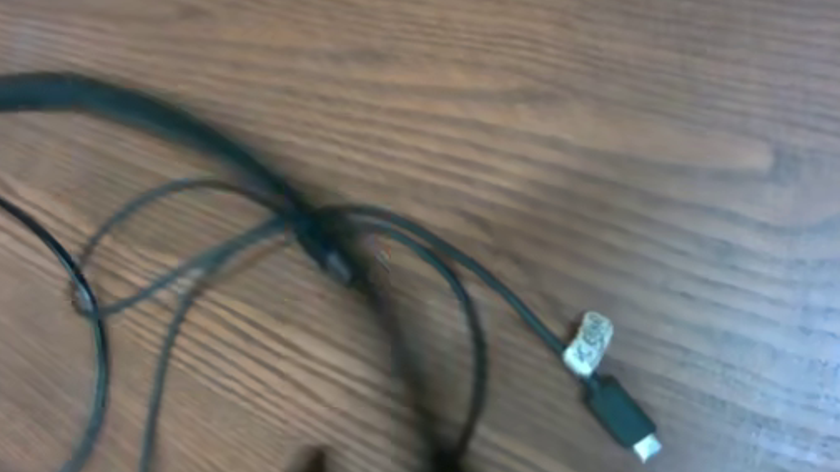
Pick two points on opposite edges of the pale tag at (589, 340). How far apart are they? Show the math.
Physical size ≈ 2.2 cm
Opposite edges: (574, 370), (602, 315)
Apparent size = √((602 − 574)² + (370 − 315)²) = 62 px
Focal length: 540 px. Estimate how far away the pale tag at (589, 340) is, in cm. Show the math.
Distance = focal length × physical size ÷ apparent size = 540 × 2.2 ÷ 62 = 19.2 cm
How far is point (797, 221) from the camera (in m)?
0.17
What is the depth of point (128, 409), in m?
0.26
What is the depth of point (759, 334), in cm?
16.7
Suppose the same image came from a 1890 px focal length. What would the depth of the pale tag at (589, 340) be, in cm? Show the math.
Distance = focal length × physical size ÷ apparent size = 1890 × 2.2 ÷ 62 = 67.1 cm
